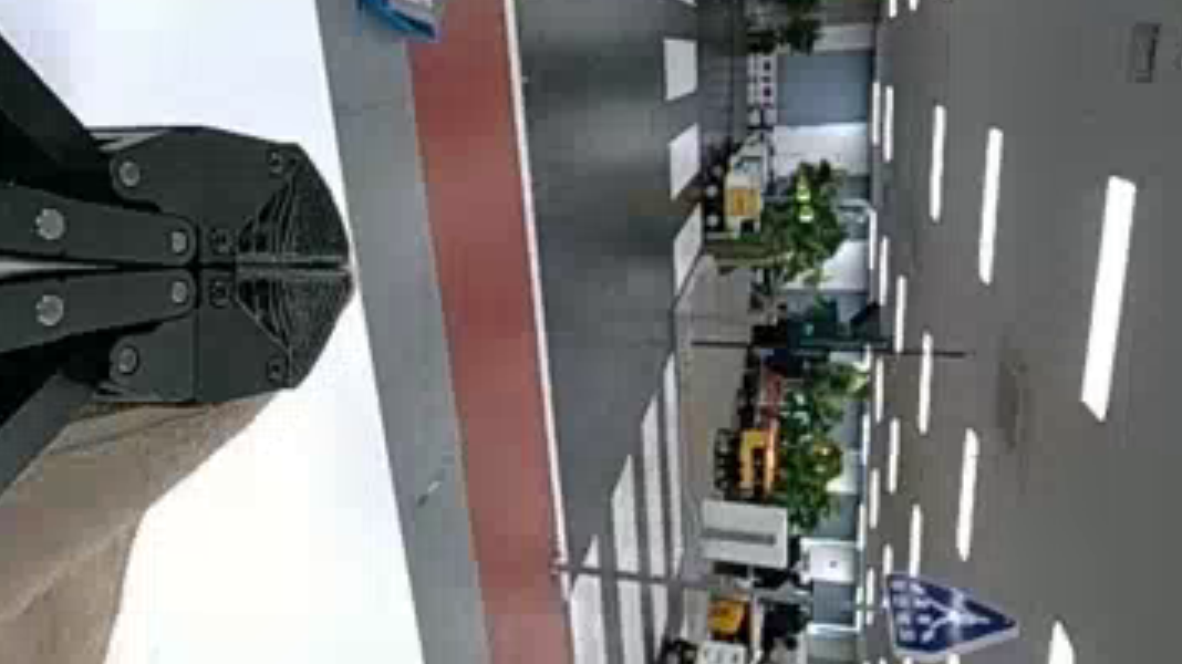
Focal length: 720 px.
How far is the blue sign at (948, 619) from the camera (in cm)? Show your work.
True size ≈ 48.9 cm
Edge pixels: (891, 619), (1014, 619)
Apparent size = 1014 − 891 = 123 px
Depth = focal length × true size / apparent size = 720 × 48.9 / 123 = 286.2 cm
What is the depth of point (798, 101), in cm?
1473.8
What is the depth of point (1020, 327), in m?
5.05
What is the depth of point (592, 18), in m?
4.19
